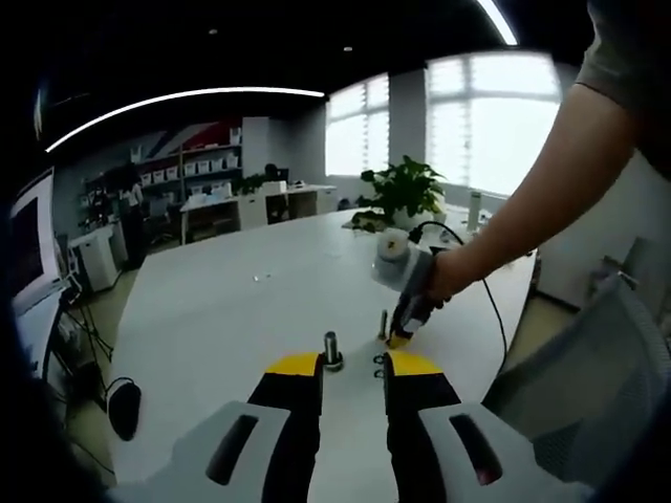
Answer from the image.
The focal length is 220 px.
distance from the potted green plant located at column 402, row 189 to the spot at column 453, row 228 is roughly 0.4 metres
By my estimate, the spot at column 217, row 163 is 4.1 metres from the camera.
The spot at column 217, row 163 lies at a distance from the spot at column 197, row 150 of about 0.6 metres.
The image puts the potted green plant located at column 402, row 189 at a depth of 1.0 metres.
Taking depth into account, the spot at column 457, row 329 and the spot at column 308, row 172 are 5.0 metres apart.
